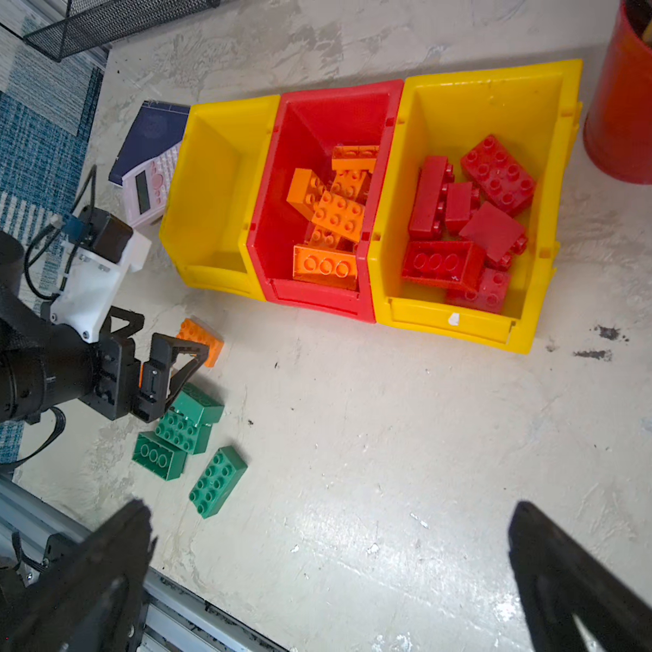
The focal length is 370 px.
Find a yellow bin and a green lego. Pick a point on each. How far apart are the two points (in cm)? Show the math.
Yellow bin: pixel (522, 105), depth ≈ 27.1 cm
Green lego: pixel (192, 403), depth ≈ 39.9 cm
Gap in the image plane ≈ 37.4 cm
Depth gap = 39.9 - 27.1 = 12.8 cm
Straight-line distance = √(gap in the image plane² + depth gap²) = √(37.4² + 12.8²) = 39.5 cm
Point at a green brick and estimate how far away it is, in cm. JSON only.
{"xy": [225, 469], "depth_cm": 38.0}
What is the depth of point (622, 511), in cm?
25.4
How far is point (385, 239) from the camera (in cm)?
28.1
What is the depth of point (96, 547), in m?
0.08
